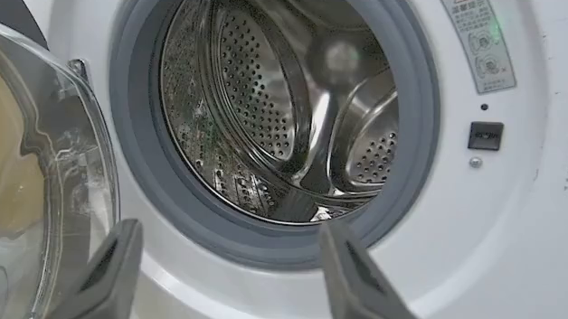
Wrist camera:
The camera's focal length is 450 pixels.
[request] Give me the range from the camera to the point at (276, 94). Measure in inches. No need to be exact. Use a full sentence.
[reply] Measured from the camera, the point at (276, 94) is 32 in away.
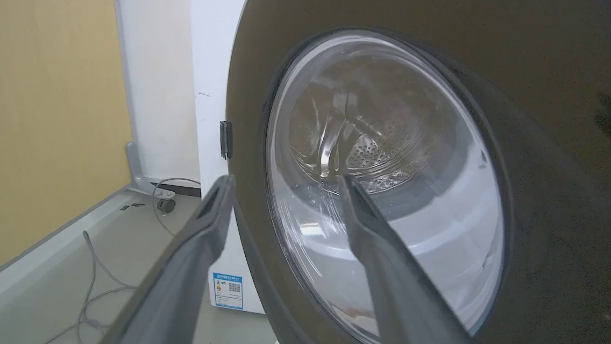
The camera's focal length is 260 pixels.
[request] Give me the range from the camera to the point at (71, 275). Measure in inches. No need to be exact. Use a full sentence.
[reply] Measured from the camera, the point at (71, 275) is 28 in away.
